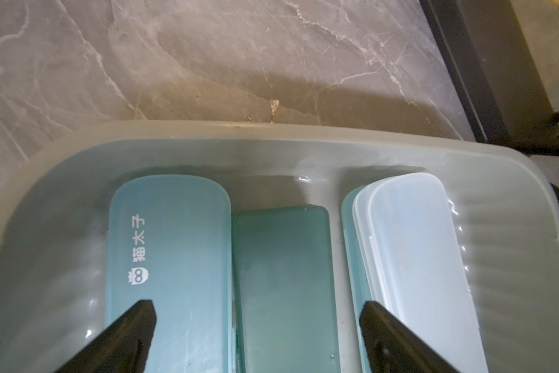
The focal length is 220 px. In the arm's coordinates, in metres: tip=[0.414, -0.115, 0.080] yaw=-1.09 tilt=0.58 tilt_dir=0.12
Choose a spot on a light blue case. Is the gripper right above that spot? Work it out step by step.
Light blue case: at (168, 236)
Spot straight below the gripper: (236, 277)
Gap right in the picture ≈ -0.042 m
Gap up in the picture ≈ 0.027 m
Picture right, in the arm's axes = (cos(yaw), sin(yaw)) = (cos(-1.09), sin(-1.09)) = (0.462, -0.887)
Picture up, in the arm's axes = (-sin(yaw), cos(yaw)) = (0.887, 0.462)
Move = gap right × picture right + gap up × picture up = -0.042 × (0.462, -0.887) + 0.027 × (0.887, 0.462) = (0.005, 0.050) m
New position = tip + move = (0.414, -0.115) + (0.005, 0.050) = (0.419, -0.065) m
Distance to move = √(0.005² + 0.050²) = 0.050 m
Lined up (within 0.02 m)? 0.050 ≥ 0.02, so no
